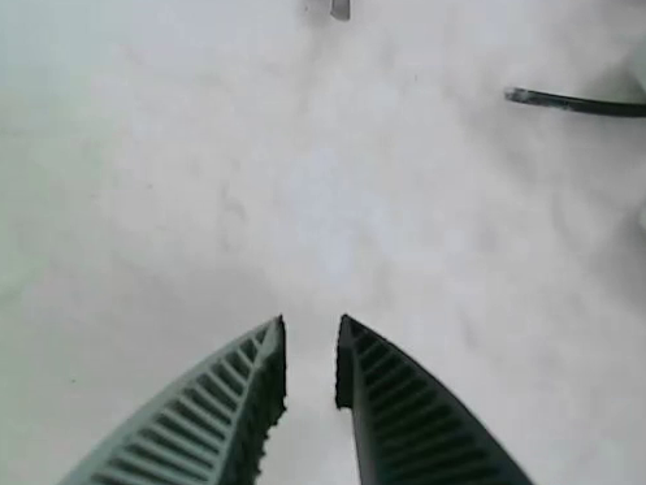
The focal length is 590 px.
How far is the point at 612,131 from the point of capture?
0.151 m

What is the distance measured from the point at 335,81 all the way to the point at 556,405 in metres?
0.104

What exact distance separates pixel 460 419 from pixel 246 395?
36mm

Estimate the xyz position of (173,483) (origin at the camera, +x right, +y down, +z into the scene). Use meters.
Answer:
(-0.021, 0.034, 0.083)

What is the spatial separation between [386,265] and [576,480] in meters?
0.072

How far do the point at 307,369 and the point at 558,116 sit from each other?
0.095 m

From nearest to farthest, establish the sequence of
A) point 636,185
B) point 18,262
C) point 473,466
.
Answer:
point 473,466 → point 636,185 → point 18,262

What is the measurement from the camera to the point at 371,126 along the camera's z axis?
161 millimetres

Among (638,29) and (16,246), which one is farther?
(16,246)

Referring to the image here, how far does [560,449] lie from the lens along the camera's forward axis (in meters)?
0.150

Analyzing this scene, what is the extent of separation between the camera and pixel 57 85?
175mm

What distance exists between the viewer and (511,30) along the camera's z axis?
0.513 ft

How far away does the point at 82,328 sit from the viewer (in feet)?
0.558

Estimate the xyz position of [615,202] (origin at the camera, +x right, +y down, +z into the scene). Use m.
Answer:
(0.075, -0.010, 0.150)

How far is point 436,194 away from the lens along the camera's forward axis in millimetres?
158

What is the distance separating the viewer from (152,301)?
0.168 metres

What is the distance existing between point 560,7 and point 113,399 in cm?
16.2

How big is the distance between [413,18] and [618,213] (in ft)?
0.244

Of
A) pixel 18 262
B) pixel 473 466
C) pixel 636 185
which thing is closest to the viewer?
pixel 473 466

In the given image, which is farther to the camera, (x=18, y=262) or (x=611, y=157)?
(x=18, y=262)

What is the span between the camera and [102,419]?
168mm

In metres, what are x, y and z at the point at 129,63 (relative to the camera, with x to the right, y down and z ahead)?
(-0.057, -0.052, 0.172)

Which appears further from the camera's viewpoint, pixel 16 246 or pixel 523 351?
pixel 16 246
